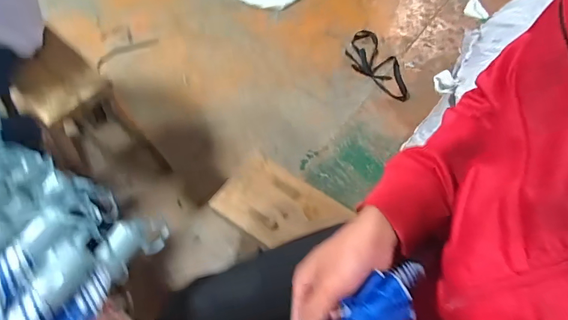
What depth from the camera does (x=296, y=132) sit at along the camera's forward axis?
5.111ft

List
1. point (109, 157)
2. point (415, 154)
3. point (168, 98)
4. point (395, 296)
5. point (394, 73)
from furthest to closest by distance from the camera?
point (394, 73) > point (168, 98) > point (109, 157) > point (415, 154) > point (395, 296)

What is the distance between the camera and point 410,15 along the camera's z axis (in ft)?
5.985

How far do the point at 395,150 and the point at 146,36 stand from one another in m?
1.180

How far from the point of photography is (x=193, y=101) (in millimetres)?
1506

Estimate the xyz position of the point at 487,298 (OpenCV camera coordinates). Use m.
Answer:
(0.151, 0.103, 0.271)

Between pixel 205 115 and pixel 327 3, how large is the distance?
853 mm

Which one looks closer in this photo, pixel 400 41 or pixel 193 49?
pixel 193 49

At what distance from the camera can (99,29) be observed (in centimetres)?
156.2

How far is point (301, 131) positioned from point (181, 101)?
0.514 m

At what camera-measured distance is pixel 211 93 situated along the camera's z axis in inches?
60.51

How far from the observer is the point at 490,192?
288 millimetres

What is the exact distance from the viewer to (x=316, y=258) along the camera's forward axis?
367mm

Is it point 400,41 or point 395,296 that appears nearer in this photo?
point 395,296

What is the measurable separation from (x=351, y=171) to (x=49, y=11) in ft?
6.402

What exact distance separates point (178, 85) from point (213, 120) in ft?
0.647

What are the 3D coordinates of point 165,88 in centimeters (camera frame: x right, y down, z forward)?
(-47.7, -28.6, 146.7)

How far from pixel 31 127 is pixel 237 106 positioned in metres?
0.741

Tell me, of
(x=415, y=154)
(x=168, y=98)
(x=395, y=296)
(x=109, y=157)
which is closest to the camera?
(x=395, y=296)

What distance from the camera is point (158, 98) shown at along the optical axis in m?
1.446

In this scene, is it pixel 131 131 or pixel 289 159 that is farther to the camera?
pixel 289 159

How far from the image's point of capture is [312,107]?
162.0cm

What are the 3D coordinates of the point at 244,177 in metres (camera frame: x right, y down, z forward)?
(-0.075, 0.033, 0.683)
